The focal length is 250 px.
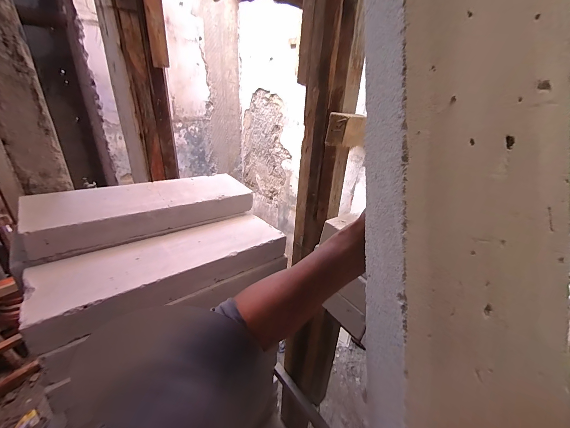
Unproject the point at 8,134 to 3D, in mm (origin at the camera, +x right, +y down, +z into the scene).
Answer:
(-698, -199, 633)

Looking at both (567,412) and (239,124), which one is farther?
(239,124)

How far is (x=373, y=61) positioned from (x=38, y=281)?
2.355 feet

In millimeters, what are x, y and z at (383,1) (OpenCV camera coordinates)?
(100, -214, 254)

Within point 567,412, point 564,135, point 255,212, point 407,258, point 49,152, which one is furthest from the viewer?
point 255,212

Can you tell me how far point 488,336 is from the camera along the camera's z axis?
0.250 m

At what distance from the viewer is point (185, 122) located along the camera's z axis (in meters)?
2.150

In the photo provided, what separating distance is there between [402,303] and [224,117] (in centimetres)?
243.5

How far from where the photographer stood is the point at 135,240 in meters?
0.677

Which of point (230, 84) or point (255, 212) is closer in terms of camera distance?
point (230, 84)

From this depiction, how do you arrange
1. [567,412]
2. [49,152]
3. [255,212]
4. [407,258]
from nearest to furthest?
1. [407,258]
2. [49,152]
3. [567,412]
4. [255,212]

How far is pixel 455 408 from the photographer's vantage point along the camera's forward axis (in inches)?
9.62

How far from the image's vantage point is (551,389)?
0.854 feet

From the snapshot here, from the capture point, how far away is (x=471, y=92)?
9.32 inches

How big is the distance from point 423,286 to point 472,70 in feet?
0.684

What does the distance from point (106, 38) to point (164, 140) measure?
424 mm

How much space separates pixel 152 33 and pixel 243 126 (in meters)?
1.651

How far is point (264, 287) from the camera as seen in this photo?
347 millimetres

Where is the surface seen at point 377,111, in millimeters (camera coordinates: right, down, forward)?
(100, -110, 270)

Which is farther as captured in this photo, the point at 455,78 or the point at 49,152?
the point at 49,152

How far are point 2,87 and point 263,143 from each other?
6.006 feet

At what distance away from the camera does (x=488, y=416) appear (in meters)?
0.250

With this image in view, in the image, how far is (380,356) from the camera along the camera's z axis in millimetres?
276
